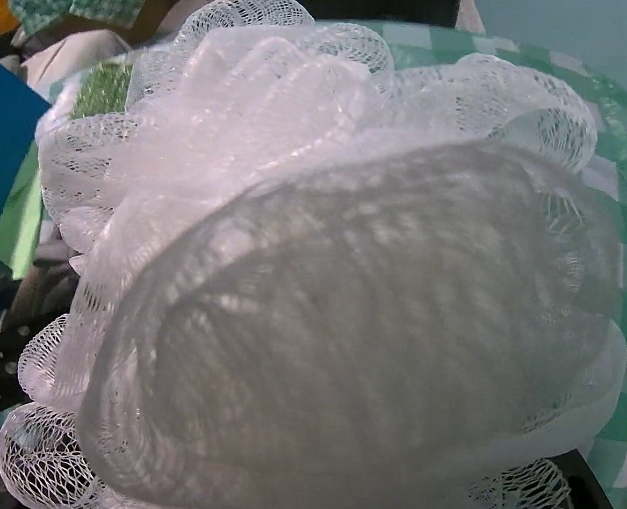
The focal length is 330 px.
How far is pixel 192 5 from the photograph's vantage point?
4.847 ft

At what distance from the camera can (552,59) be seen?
0.689ft

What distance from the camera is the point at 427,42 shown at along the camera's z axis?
234 millimetres

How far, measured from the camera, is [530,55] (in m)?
0.21

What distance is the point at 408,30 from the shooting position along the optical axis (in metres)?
0.24

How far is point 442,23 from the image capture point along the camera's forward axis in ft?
2.63

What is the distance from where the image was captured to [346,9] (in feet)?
2.82

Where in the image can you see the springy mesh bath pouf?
(321,280)
